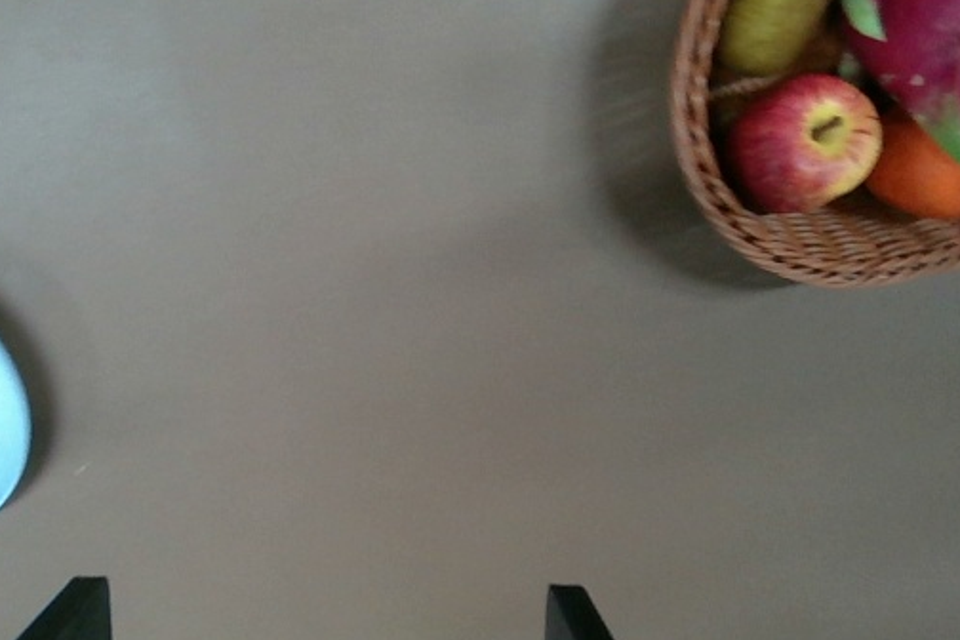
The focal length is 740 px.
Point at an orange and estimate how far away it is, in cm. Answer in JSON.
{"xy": [917, 178], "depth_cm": 39.8}
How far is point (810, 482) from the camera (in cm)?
53.8
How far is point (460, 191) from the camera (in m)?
0.456
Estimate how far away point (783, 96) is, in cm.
38.1
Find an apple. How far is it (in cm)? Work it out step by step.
Position in the image: (802, 147)
Edge pixels: (776, 88), (834, 197)
Span in pixels = √((834 − 776)² + (197 − 88)²) = 123 px
Real span ≈ 6.5 cm
Depth = focal length × real span ÷ span in pixels = 740 × 6.5 ÷ 123 = 39.1 cm
